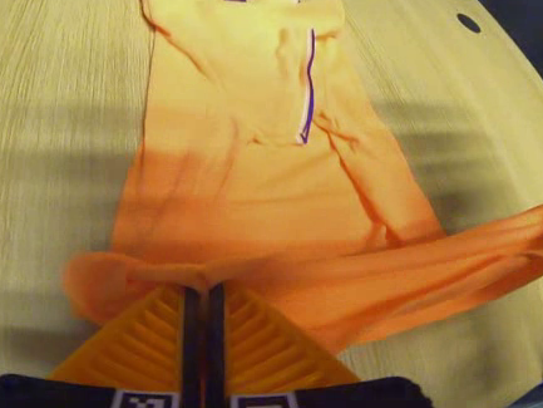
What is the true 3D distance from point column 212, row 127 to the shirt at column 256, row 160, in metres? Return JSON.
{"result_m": 0.048}
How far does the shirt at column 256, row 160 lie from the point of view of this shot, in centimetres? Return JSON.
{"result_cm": 32.6}
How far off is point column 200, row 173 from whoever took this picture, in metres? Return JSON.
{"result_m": 0.301}
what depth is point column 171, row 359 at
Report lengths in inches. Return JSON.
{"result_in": 4.1}
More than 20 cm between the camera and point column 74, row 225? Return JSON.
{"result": true}
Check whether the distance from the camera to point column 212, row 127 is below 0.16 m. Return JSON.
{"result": false}
